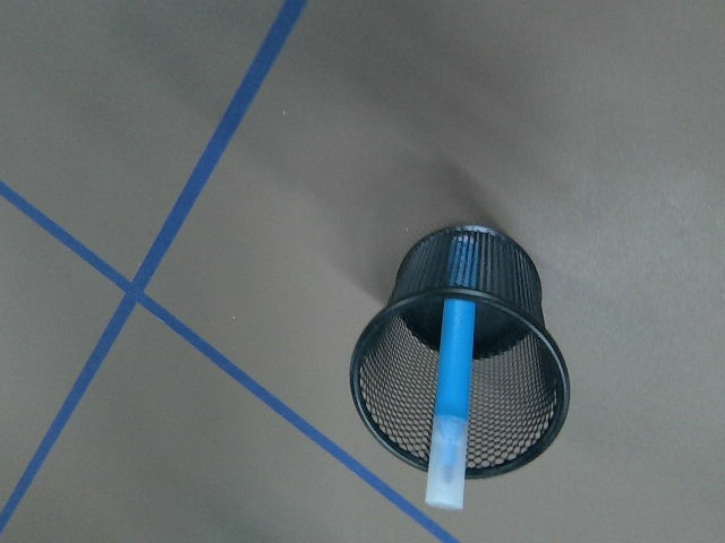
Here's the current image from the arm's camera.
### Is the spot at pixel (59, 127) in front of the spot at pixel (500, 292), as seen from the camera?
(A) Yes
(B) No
B

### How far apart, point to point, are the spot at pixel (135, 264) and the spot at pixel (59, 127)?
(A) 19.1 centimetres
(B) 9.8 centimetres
B

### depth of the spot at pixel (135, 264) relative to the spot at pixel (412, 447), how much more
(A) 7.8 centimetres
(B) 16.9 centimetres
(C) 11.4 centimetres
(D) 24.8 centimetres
C

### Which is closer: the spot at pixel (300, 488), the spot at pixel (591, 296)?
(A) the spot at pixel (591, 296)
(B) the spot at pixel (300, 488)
A

